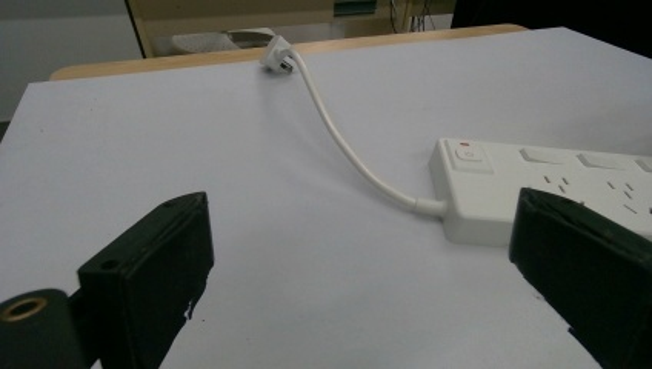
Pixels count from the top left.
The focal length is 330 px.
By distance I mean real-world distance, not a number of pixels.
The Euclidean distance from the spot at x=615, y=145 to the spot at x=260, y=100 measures 0.341 m.
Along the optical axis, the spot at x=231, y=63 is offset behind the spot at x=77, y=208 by 0.184 m.
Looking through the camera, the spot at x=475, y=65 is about 0.437 m away.
